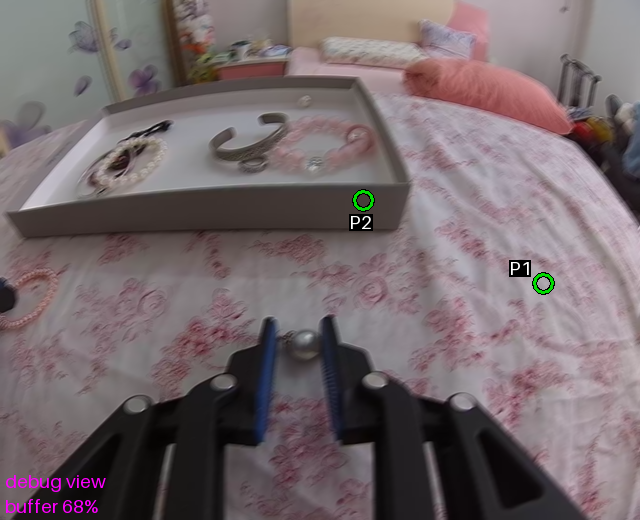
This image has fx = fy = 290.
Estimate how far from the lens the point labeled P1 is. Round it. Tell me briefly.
Estimated at 6 inches.

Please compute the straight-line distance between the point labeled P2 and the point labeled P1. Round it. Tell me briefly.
Close to 5 inches.

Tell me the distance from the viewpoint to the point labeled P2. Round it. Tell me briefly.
Roughly 6 inches from the viewpoint.

